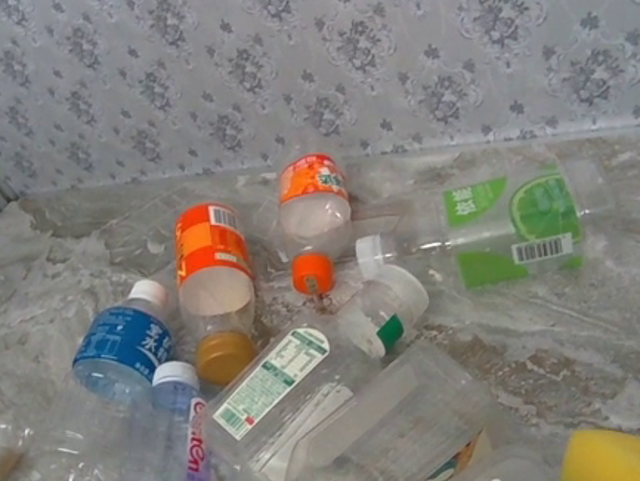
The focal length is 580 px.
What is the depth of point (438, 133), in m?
0.533
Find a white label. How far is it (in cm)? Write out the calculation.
Location: (297, 354)
Endpoints: (222, 427), (319, 331)
Size in pixels = sqrt((319 - 222)^2 + (427 - 331)^2) = 136 px
Actual size: about 7.7 cm
Distance = focal length * actual size / size in pixels = 580 * 7.7 / 136 = 32.8 cm
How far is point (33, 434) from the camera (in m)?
0.462
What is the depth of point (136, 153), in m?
0.700
